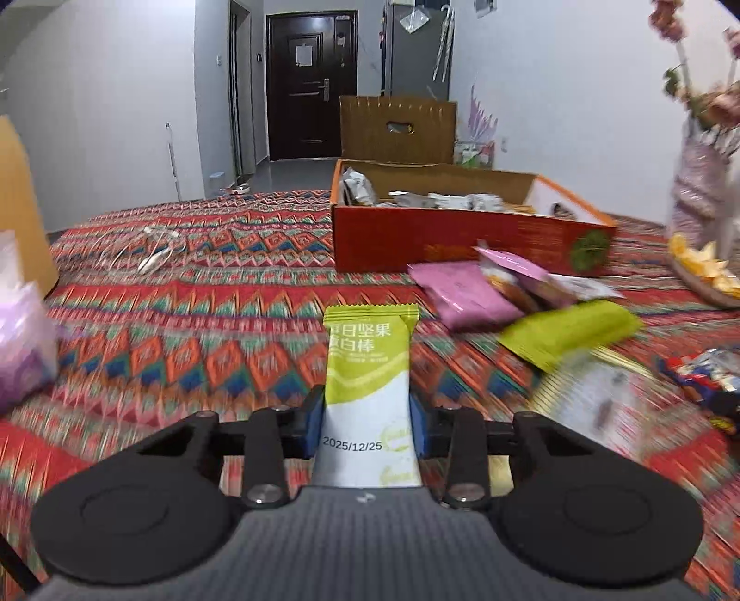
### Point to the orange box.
[462, 241]

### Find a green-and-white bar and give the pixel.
[367, 388]

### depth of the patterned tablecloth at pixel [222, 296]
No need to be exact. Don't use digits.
Thirty centimetres.

